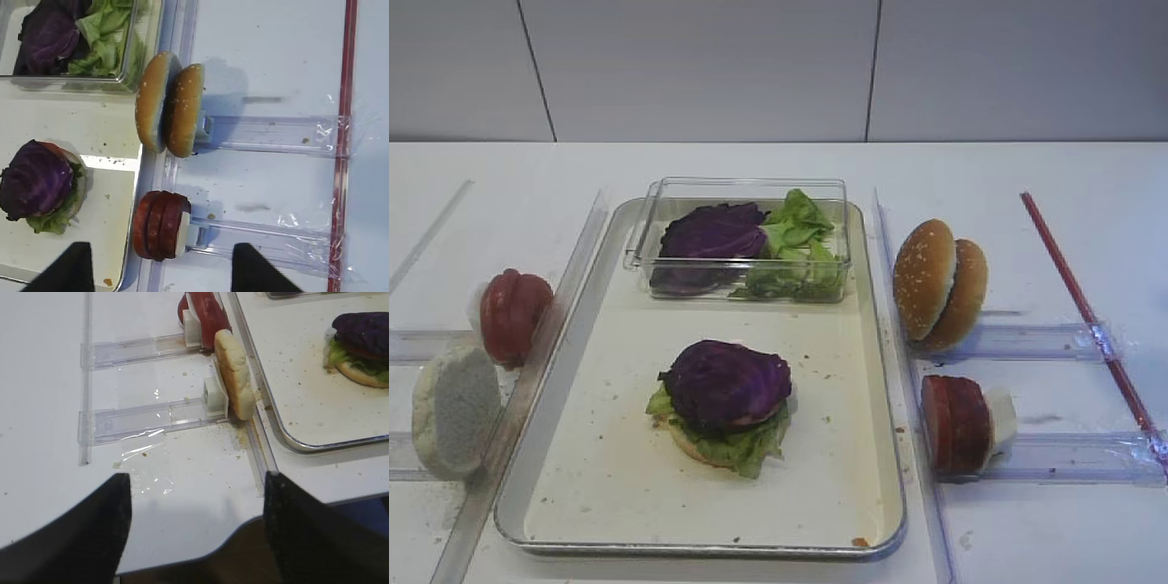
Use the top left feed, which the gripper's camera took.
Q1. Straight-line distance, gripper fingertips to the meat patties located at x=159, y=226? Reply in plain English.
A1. 8.3 inches.

